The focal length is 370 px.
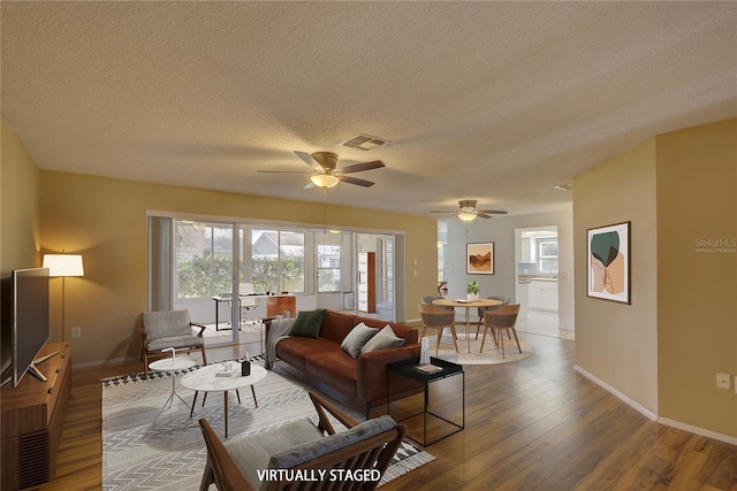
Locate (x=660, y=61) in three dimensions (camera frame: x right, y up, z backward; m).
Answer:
(1.70, 1.07, -2.13)

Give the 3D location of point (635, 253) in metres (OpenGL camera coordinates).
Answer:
(2.64, -0.08, -3.63)

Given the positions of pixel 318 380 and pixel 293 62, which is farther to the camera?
pixel 318 380

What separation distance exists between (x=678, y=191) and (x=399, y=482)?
10.9 ft

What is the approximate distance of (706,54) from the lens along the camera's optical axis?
6.79ft

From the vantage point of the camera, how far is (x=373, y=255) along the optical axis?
9.31m

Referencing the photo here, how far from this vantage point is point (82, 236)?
15.9 ft

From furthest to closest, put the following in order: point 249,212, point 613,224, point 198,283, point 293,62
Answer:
point 198,283
point 249,212
point 613,224
point 293,62

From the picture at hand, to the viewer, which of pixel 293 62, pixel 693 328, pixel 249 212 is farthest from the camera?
pixel 249 212

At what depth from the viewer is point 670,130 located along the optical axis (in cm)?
320

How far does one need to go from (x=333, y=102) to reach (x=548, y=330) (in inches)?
264

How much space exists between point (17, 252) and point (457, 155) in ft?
14.5

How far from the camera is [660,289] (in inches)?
129

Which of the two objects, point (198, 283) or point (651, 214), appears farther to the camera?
point (198, 283)

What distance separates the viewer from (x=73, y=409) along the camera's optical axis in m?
3.56

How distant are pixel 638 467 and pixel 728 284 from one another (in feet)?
5.40

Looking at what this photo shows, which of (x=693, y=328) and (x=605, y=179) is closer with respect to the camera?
(x=693, y=328)

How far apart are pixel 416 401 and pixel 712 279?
2.78 m

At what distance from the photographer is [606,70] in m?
2.22

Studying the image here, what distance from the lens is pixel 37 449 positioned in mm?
2316

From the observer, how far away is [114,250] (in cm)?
508

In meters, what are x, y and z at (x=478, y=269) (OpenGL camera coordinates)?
(2.84, -0.63, -9.46)

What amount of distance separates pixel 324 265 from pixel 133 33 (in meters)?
7.40
